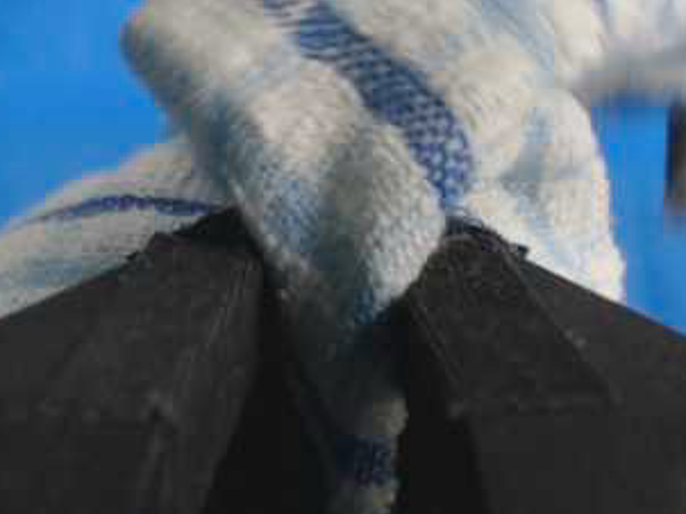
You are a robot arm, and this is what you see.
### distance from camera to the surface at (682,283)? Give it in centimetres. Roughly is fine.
about 53 centimetres

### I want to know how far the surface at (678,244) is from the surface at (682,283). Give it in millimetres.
about 19 millimetres

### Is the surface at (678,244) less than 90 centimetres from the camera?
yes

